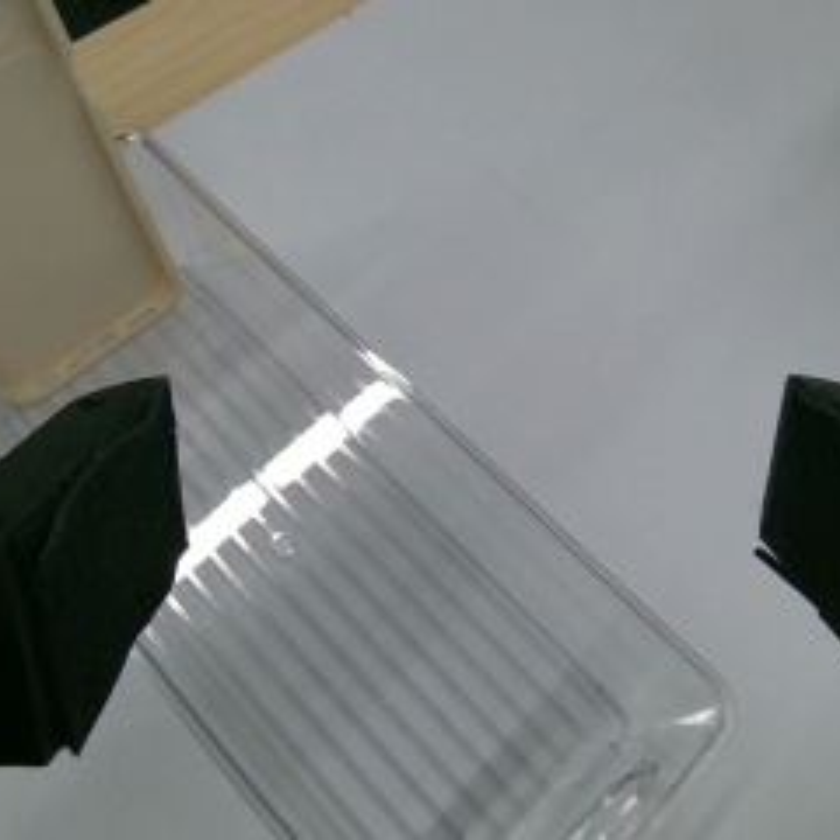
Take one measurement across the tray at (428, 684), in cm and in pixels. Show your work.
Real size ≈ 13.3 cm
Edges: (155, 669), (415, 395)
Size in pixels = sqrt((415 - 155)^2 + (669 - 395)^2) = 378 px
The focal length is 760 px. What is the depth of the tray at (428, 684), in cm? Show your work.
Distance from the camera = focal length * real size / size in pixels = 760 * 13.3 / 378 = 26.7 cm
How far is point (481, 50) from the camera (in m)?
0.375
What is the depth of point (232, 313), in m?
0.305
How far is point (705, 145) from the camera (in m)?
0.356
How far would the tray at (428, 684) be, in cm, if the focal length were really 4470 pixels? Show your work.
Distance from the camera = focal length * real size / size in pixels = 4470 * 13.3 / 378 = 157.3 cm
